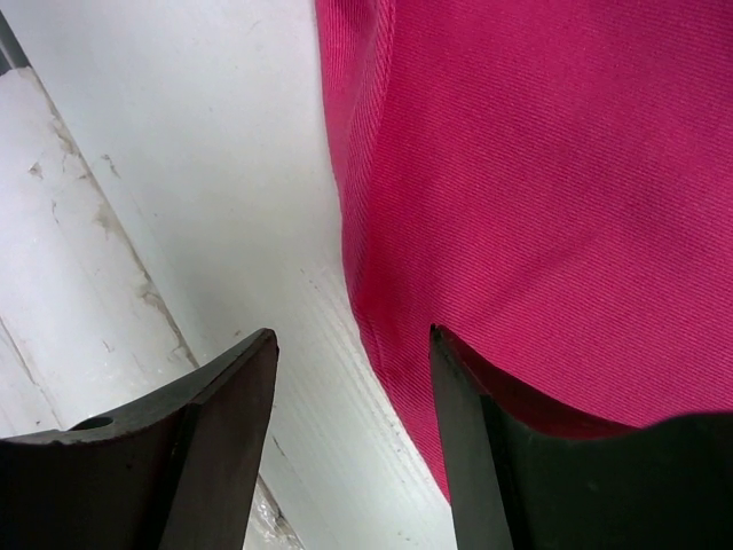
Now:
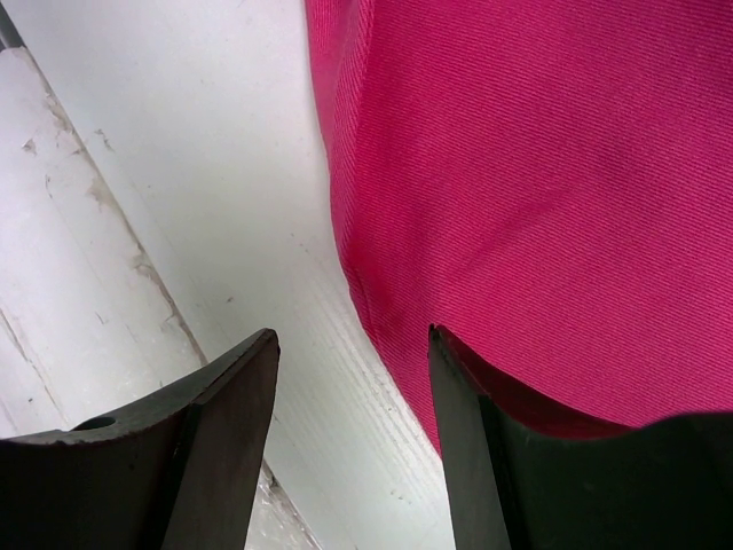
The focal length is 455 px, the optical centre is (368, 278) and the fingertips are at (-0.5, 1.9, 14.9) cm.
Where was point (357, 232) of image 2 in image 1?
[369, 272]
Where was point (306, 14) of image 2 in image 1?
[319, 45]
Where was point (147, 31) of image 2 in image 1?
[154, 55]
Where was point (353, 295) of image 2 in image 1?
[363, 337]
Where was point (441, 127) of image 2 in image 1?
[459, 167]
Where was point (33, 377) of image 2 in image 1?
[41, 400]
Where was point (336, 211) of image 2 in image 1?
[347, 251]
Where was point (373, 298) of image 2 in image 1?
[384, 343]
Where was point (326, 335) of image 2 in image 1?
[335, 373]
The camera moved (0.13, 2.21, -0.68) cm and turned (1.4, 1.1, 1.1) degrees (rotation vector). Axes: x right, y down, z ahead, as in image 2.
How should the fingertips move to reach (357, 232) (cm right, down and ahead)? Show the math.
In image 1: (369, 272)
Lens distortion: small
Without the rotation = (369, 272) rotated by (-1.4, -1.1, -1.1) degrees = (360, 283)
Disparity in y = 283 - 232 = 51 px
Pixels from centre = 283 - 278 = 5 px
Depth = (focal length * move down - pixels from centre * move ahead) / disparity = (455 * 2.21 - 5 * (-0.68)) / 51 = (1005.55 - (-3.4)) / 51 = 1008.95 / 51 = 19.8 cm
Right of the camera = (x - centre x) * depth / focal length = (357 - 368) * 19.8 / 455 = -0.5 cm
Down from the camera = (y - centre y) * depth / focal length = (232 - 278) * 19.8 / 455 = -2.0 cm
Offset = (right, down, depth) - fingertips = (-0.5, -2.0, 19.8) - (-0.5, 1.9, 14.9) = (0.0, -3.9, 4.9) cm
Would closing now pinch that exact spot? no
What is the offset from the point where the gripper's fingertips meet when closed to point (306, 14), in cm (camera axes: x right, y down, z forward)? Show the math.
In image 1: (319, 45)
Lens distortion: small
Without the rotation = (319, 45) rotated by (-1.4, -1.1, -1.1) degrees = (306, 59)
Disparity in y = 59 - 14 = 45 px
Pixels from centre = 59 - 278 = -219 px
Depth = (focal length * move down - pixels from centre * move ahead) / disparity = (455 * 2.21 - (-219) * (-0.68)) / 45 = (1005.55 - 148.92) / 45 = 856.63 / 45 = 19.0 cm
Right of the camera = (x - centre x) * depth / focal length = (306 - 368) * 19.0 / 455 = -2.6 cm
Down from the camera = (y - centre y) * depth / focal length = (14 - 278) * 19.0 / 455 = -11.0 cm
Offset = (right, down, depth) - fingertips = (-2.6, -11.0, 19.0) - (-0.5, 1.9, 14.9) = (-2.1, -12.9, 4.1) cm
Would closing now pinch that exact spot? no
